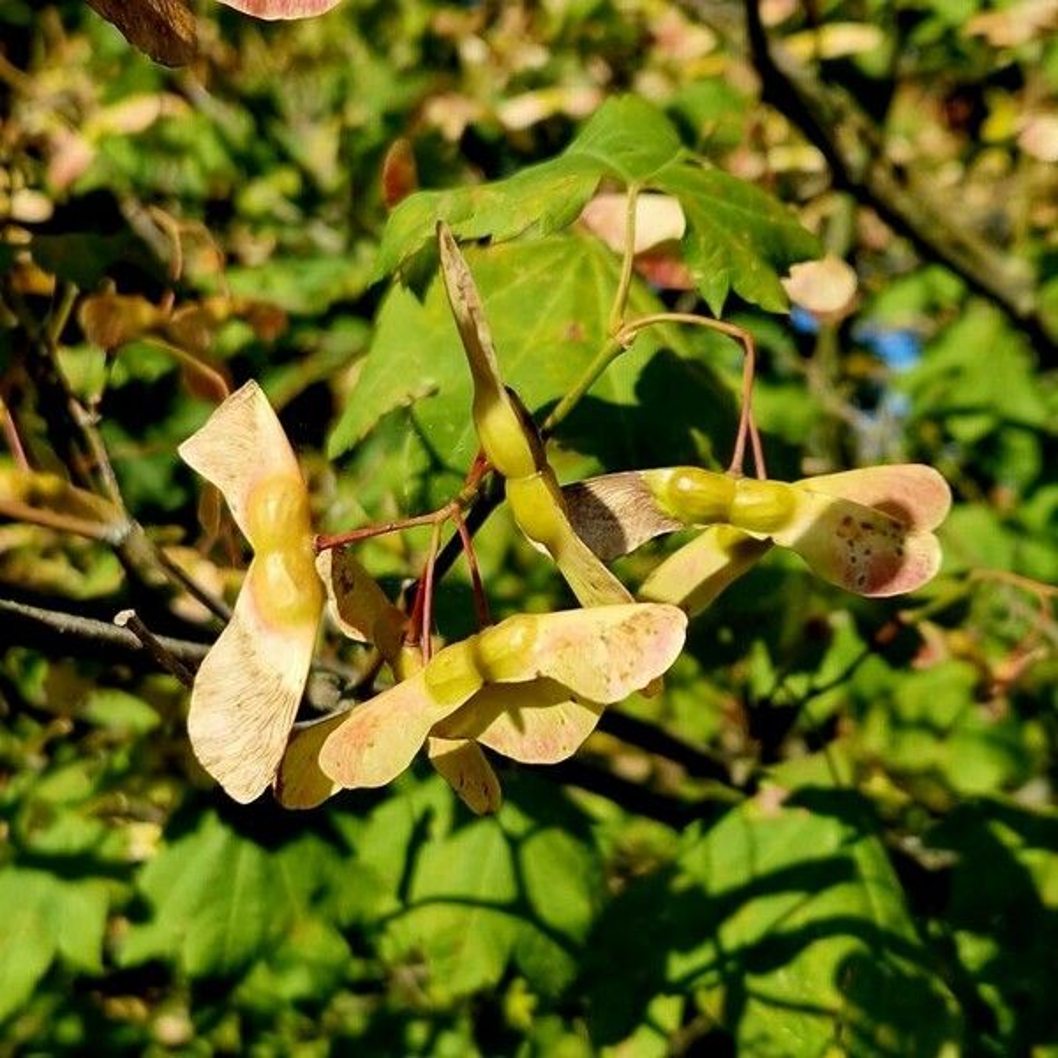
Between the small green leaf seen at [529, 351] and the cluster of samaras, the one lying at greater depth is the small green leaf.
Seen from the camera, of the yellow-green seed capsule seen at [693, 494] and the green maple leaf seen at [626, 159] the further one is the green maple leaf.
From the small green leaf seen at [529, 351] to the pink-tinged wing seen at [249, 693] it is 8 cm.
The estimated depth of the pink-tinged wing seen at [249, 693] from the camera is 18 cm.
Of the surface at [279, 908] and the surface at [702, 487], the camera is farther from the surface at [279, 908].
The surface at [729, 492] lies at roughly 20 cm from the camera.
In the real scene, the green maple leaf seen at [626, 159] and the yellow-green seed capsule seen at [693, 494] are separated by 6 cm, point to point.
